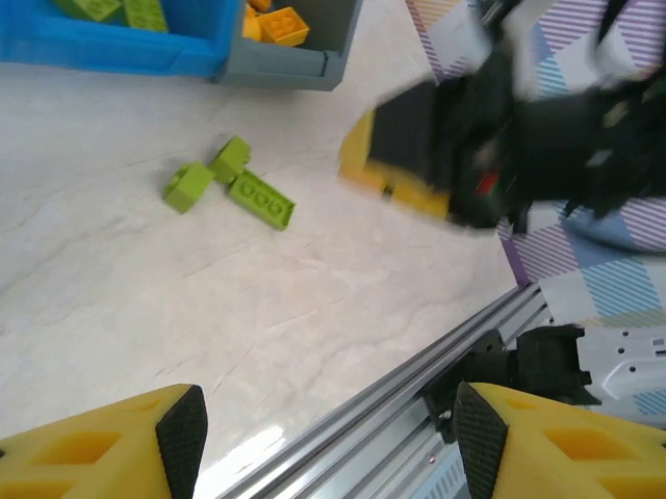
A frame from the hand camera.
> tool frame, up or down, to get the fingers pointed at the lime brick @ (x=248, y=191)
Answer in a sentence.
The gripper should go down.
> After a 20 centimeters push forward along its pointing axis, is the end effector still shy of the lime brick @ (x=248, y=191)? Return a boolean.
True
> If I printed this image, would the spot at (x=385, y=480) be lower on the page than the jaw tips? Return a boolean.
True.
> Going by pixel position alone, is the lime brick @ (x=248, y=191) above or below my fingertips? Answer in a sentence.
In the frame, the lime brick @ (x=248, y=191) is above the fingertips.
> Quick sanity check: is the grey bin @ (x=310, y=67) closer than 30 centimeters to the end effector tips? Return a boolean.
False
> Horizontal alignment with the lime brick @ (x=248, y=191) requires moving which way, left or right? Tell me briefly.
Looks like left.
